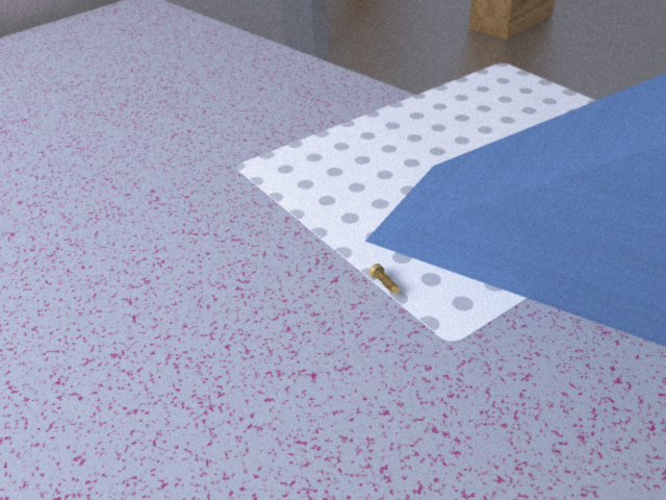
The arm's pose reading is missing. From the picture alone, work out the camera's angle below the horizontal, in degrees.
39
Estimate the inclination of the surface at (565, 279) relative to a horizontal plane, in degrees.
90
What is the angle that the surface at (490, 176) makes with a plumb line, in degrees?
53
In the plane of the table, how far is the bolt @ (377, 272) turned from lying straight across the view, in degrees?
60
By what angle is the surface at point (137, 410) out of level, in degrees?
0
